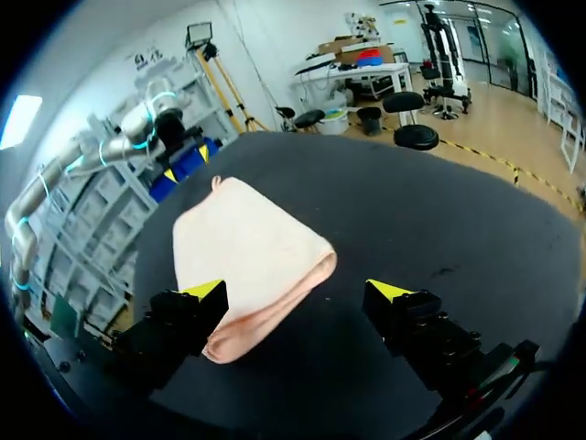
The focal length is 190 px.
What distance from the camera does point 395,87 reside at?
1173 mm

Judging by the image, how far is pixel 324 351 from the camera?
0.517ft

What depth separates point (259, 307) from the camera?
0.629 ft

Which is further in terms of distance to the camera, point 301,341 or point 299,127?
point 299,127

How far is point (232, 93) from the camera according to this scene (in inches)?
71.61

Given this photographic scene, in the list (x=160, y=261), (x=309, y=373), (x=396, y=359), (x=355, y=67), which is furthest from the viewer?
(x=355, y=67)

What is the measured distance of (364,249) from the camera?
218mm

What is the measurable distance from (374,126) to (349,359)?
1976 millimetres

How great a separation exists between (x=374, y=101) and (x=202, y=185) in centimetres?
287.9

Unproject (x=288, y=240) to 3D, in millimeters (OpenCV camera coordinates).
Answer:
(-11, 29, 249)

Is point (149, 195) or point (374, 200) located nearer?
point (374, 200)

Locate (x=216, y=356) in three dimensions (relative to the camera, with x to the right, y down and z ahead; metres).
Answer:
(-0.102, 0.173, 0.181)

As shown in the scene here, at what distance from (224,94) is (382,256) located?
2.37m

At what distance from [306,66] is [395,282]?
2.47 metres

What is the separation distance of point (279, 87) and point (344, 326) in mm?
2791

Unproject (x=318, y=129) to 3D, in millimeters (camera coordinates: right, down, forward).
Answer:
(234, -1006, 2034)

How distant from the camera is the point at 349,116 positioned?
2.29m

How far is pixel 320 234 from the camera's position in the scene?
26.6cm

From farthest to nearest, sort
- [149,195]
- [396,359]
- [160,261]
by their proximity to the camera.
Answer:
[149,195] > [160,261] > [396,359]

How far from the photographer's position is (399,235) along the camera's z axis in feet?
0.68

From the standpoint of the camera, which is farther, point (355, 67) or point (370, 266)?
point (355, 67)

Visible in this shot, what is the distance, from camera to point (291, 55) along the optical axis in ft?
6.76

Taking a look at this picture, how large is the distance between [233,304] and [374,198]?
237mm
